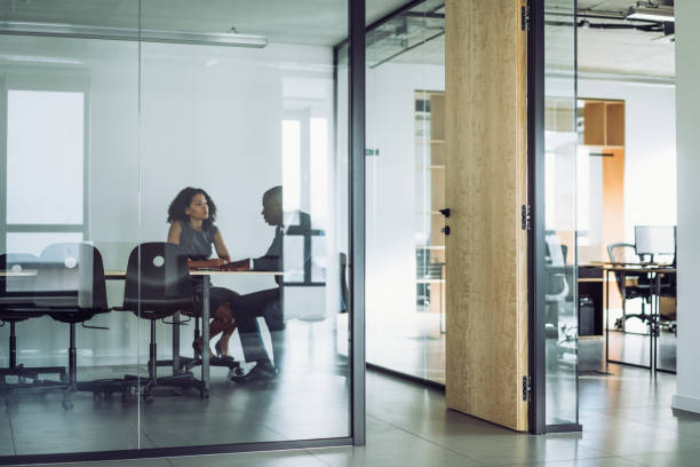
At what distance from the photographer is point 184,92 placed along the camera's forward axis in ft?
14.5

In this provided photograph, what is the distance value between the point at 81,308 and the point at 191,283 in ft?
1.77

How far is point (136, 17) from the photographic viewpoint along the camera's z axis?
439 cm

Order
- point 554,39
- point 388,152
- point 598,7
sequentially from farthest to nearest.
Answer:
point 598,7, point 388,152, point 554,39

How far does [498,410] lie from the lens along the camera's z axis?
5.14 meters

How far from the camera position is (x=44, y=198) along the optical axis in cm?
418

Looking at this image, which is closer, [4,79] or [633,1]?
[4,79]

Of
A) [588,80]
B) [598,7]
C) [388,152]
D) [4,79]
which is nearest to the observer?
[4,79]

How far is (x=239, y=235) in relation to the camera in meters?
4.42

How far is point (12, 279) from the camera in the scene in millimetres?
4184

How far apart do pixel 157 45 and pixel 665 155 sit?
9875 mm

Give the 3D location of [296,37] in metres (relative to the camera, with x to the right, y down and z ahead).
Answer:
(-0.28, -1.05, 4.68)

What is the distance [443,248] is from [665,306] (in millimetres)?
5903

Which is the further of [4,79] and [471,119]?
[471,119]

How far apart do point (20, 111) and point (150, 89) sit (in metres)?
0.62

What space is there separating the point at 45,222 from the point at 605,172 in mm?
9925

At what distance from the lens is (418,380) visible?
683 cm

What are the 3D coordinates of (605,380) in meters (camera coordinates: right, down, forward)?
(2.06, 1.19, 7.07)

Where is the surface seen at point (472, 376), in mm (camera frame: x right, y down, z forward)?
(762, 883, 5434)

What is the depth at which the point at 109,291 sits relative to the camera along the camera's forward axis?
429 cm

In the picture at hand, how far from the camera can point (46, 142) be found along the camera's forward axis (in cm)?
420

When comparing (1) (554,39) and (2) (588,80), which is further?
(2) (588,80)

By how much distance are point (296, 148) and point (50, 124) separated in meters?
1.22
